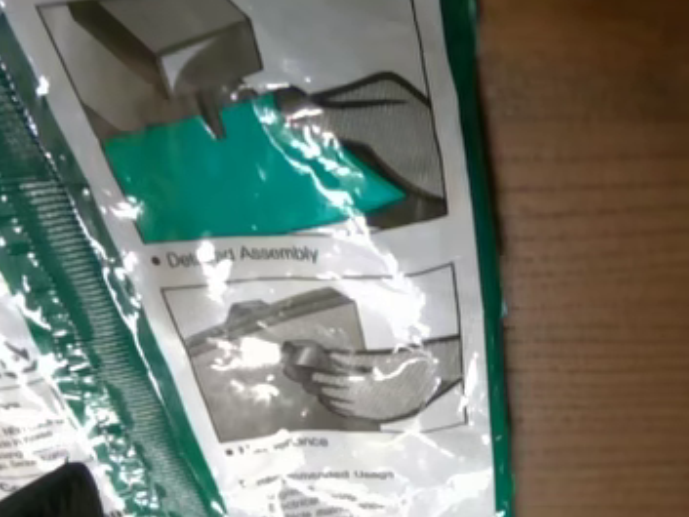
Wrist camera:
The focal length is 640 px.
Please tell me the depth of the point at (518, 256) as seen from the camera.

119 mm

Need depth of the point at (588, 182) from the camera.

111 mm

From this vantage point, how far off is the green package @ (274, 221)?

102 mm

Say the depth of the point at (529, 264).

120 mm

Measure the straight-line distance from the green package @ (274, 221) to the point at (221, 16).

31 mm

Tell me the distance from the camera to the point at (674, 252).

117 mm

